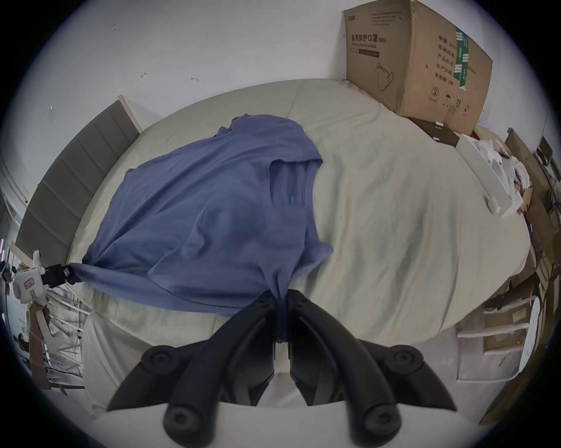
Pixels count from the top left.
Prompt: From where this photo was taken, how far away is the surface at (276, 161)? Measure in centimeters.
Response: 29.3 cm

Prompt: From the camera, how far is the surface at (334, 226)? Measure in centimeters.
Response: 22.3 cm

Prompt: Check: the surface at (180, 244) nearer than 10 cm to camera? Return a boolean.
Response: false

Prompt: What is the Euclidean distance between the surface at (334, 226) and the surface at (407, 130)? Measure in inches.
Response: 17.2 in

